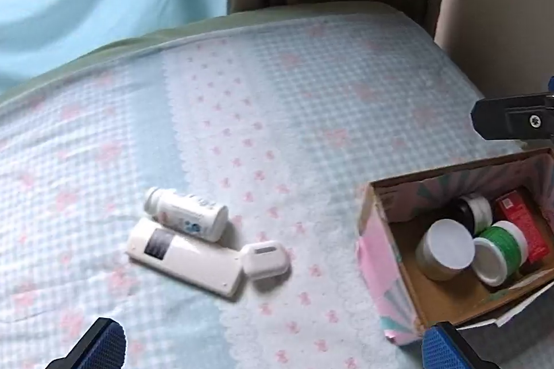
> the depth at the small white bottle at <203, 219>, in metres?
Roughly 0.421 m.
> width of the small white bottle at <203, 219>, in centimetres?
Roughly 4.7 cm.
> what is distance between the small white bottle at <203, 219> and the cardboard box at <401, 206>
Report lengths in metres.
Roughly 0.242 m.
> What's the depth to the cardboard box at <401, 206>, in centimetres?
Roughly 41.8 cm.
